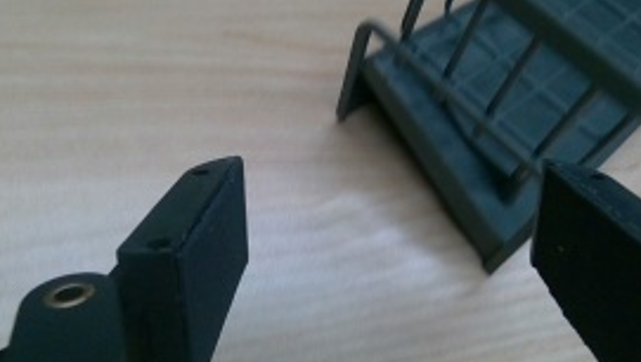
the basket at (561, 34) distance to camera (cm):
12.9
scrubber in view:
false
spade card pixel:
no spade card visible
